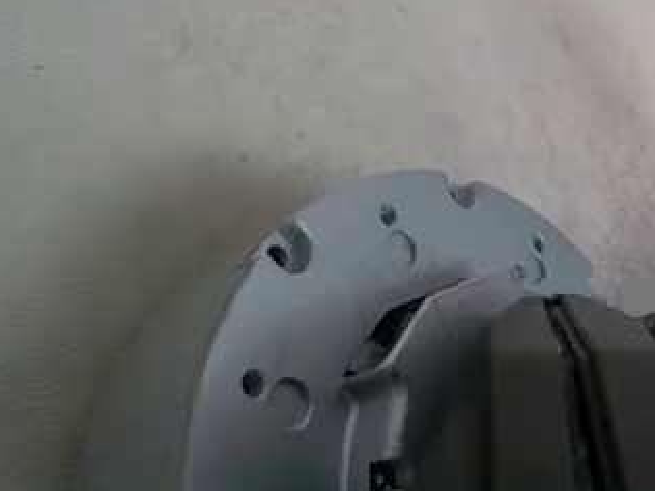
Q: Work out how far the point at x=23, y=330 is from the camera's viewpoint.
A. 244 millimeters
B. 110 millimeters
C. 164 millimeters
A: B
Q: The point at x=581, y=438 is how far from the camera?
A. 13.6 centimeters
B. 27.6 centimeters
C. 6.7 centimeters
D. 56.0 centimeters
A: C
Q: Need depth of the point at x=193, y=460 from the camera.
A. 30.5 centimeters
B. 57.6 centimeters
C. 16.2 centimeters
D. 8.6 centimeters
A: D
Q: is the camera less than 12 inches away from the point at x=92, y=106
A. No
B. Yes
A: B
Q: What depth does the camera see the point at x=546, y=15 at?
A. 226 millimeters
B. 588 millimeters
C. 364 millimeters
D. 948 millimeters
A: A
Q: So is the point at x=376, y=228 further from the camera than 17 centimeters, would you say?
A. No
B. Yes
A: A
